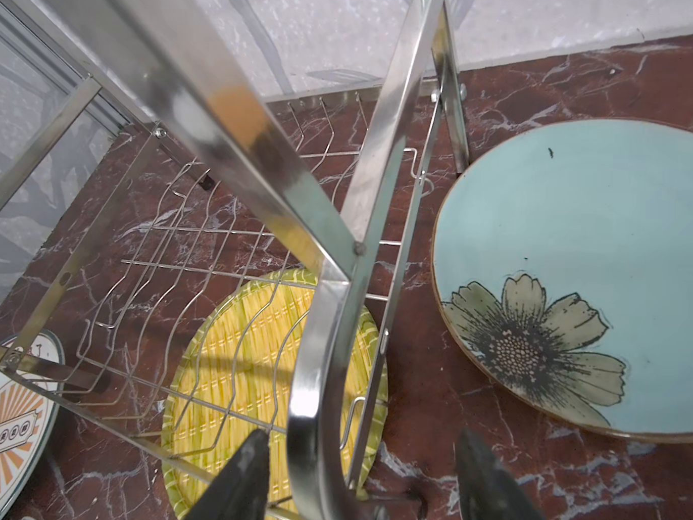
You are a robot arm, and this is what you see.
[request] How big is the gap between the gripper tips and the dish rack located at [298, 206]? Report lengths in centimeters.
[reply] Around 6.3 centimeters.
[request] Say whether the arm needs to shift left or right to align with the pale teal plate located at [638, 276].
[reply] Right.
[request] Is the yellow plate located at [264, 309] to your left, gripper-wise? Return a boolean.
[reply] True
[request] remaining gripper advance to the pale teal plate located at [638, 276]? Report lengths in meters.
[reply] Around 0.115 meters.
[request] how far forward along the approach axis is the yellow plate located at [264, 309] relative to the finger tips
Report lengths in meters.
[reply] Around 0.173 meters.
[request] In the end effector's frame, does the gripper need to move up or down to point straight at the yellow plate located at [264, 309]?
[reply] Down.
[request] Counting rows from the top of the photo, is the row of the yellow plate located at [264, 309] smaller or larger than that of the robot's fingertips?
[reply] Smaller.
